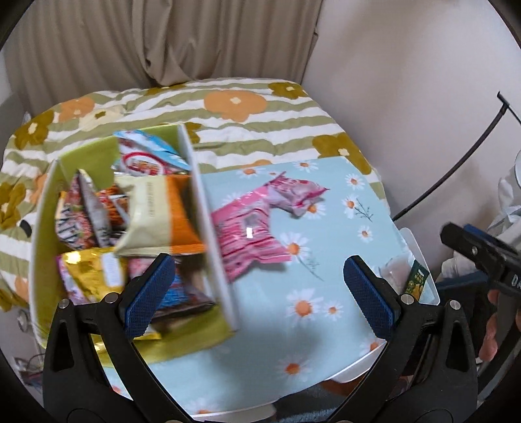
<question>Before I do anything, I need to know how wide the smaller pink packet at column 288, row 194 is. Give it in metres. Roughly is fine. Leave out the unit.</question>
<answer>0.06</answer>
<question>Report the depth value at the orange chip bag at column 160, row 226. Give it in metres. Roughly is fine. Leave out the unit.</question>
<answer>0.20</answer>
<question>Estimate the distance that separates the orange chip bag at column 160, row 226 and the smaller pink packet at column 288, row 194. Give it in metres. Roughly is fine. Leave out the unit.</question>
<answer>0.23</answer>
<question>From this vantage point, how far off is the smaller pink packet at column 288, row 194 (metres)? Roughly is fine. Leave out the unit.</question>
<answer>0.36</answer>
<question>How long is it, the smaller pink packet at column 288, row 194 (metres)? Roughly is fine. Leave out the unit.</question>
<answer>0.10</answer>
